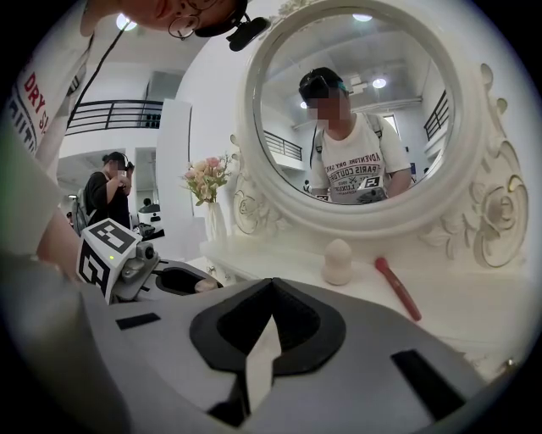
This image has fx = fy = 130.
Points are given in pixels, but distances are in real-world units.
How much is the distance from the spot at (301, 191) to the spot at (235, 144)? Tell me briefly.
Straight line: 26.1 cm.

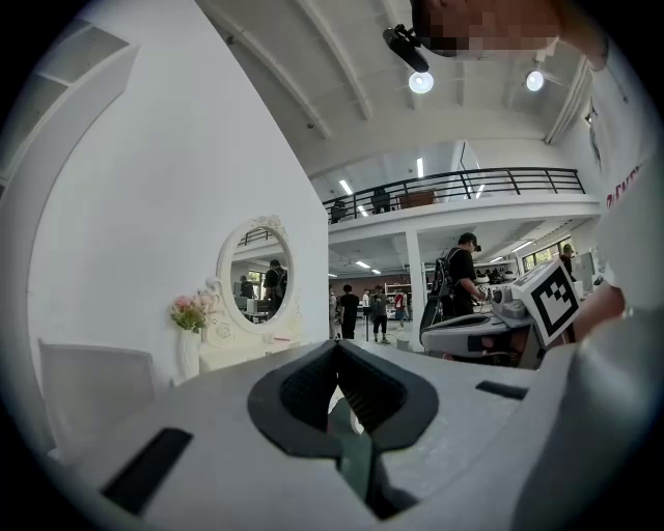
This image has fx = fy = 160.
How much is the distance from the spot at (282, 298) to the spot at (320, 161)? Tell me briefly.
Straight line: 484.5 cm.

